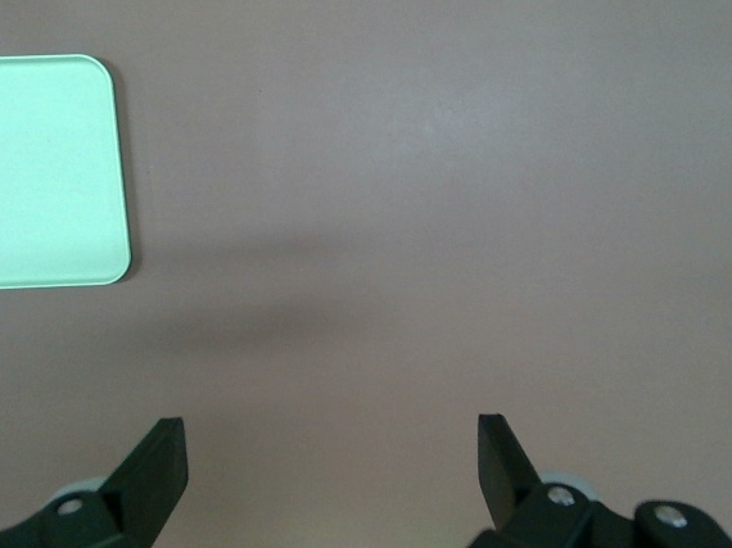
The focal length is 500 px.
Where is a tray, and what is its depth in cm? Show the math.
Location: (37, 195)
Edges: (33, 57), (41, 287)
Size in the image = sqrt((41 - 33)^2 + (287 - 57)^2) = 230 px
Real size ≈ 26.7 cm
Depth = focal length * real size / size in the image = 500 * 26.7 / 230 = 58.0 cm
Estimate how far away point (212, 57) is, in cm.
56.5
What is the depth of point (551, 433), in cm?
63.9
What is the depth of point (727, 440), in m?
0.645
